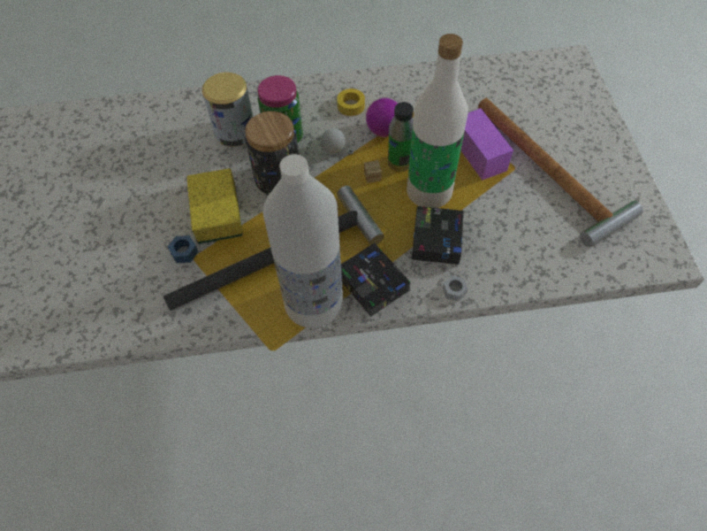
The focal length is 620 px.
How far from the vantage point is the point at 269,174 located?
98.6cm

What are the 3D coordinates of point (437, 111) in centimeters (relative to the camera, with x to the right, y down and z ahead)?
(11.6, -21.0, 85.0)

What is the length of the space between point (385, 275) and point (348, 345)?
836 millimetres

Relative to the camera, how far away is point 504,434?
62.77 inches

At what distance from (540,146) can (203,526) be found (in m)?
1.154

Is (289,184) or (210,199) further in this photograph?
(210,199)

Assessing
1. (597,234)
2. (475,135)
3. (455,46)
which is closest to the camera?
(455,46)

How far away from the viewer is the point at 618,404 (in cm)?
163.0

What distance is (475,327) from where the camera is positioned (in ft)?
5.755

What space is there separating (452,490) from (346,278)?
845 mm

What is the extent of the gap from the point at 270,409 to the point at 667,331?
44.18 inches

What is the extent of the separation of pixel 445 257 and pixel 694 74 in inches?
73.17

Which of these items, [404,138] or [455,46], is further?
[404,138]

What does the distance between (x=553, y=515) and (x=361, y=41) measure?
1.784m

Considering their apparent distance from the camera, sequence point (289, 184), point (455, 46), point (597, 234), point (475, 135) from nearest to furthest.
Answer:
point (289, 184) → point (455, 46) → point (597, 234) → point (475, 135)

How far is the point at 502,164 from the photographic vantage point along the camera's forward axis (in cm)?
103.6

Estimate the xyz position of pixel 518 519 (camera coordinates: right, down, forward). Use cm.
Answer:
(39.6, 61.0, 148.6)

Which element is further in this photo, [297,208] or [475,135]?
[475,135]

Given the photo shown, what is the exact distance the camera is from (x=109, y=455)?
1.581m

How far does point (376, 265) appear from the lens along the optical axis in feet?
3.055

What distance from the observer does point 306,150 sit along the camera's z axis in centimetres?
109.2

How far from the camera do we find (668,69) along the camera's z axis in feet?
7.514

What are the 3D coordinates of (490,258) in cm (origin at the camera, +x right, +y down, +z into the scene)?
(21.4, -1.0, 96.8)
